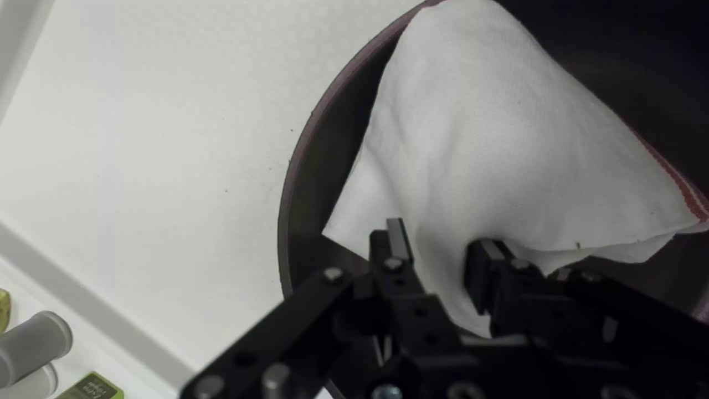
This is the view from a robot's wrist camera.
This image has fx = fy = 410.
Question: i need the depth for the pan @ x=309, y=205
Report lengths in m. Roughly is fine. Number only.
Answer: 0.27

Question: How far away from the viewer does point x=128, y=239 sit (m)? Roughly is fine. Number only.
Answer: 0.33

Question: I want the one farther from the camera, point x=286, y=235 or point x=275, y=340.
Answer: point x=286, y=235

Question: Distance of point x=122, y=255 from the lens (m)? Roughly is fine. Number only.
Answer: 0.34

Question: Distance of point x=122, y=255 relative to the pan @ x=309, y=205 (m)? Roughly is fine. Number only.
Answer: 0.18

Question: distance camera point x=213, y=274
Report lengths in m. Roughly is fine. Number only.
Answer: 0.32

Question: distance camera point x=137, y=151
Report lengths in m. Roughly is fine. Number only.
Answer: 0.32

